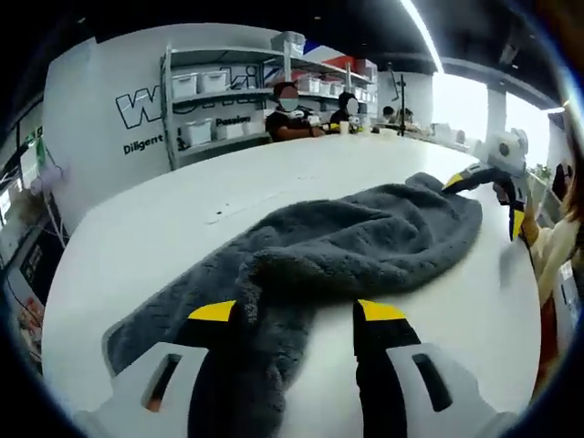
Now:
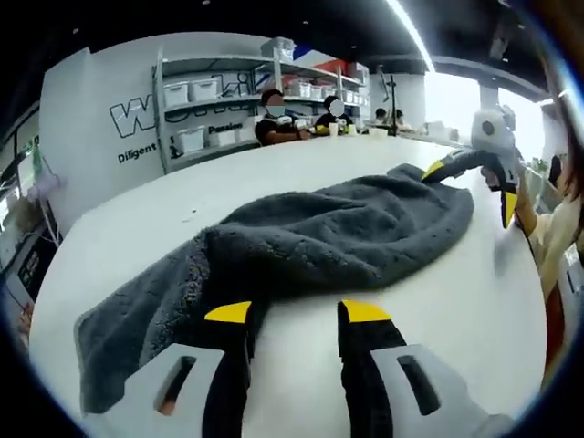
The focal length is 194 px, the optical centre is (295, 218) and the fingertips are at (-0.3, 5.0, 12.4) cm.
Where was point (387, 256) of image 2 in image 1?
[413, 266]
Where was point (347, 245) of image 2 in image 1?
[379, 255]
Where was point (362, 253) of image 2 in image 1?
[394, 263]
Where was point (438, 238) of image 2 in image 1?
[454, 249]
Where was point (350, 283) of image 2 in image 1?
[383, 290]
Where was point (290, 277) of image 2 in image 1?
[331, 289]
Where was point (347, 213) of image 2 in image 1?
[376, 223]
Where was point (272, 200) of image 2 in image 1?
[304, 207]
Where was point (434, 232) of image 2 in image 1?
[451, 243]
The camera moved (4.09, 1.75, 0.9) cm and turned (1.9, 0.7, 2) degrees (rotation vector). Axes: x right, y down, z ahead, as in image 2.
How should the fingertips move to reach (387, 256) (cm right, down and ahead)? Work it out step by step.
Same point in image 1: (413, 266)
Lens distortion: too large to triangulate
Estimated depth ~ 17.5 cm
Right of the camera ~ 9.2 cm
Down from the camera ~ 3.8 cm
From the fingertips = (right, down, depth) - fingertips = (9.2, 3.8, 17.5) - (-0.3, 5.0, 12.4) = (9.5, -1.2, 5.1) cm
Between the fingers? no
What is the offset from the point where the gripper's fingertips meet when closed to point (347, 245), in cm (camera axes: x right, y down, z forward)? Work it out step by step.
Same point in image 1: (379, 255)
Lens distortion: too large to triangulate
Estimated depth ~ 19.8 cm
Right of the camera ~ 5.5 cm
Down from the camera ~ 2.8 cm
From the fingertips = (right, down, depth) - fingertips = (5.5, 2.8, 19.8) - (-0.3, 5.0, 12.4) = (5.8, -2.2, 7.4) cm
Between the fingers? no
